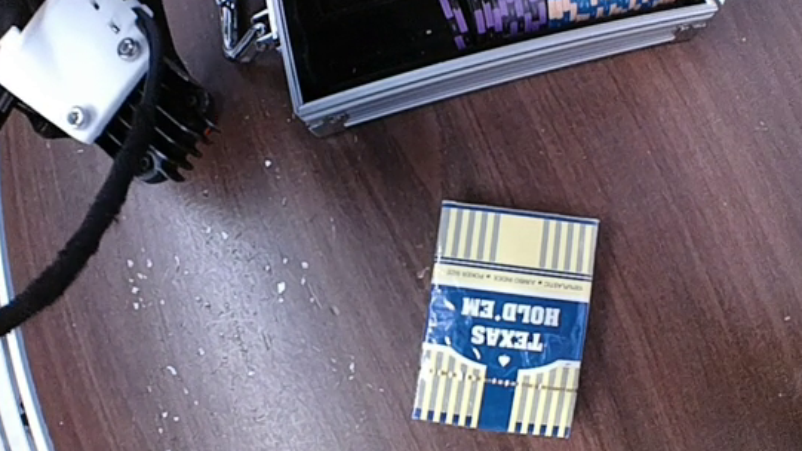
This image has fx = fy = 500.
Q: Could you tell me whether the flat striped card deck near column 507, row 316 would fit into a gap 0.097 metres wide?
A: Yes.
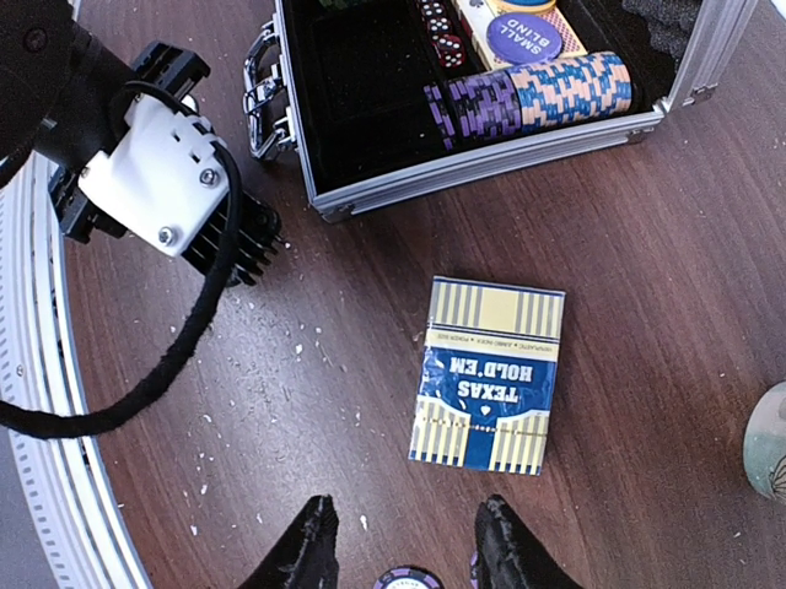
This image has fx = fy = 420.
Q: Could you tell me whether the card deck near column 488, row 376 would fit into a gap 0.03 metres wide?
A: No.
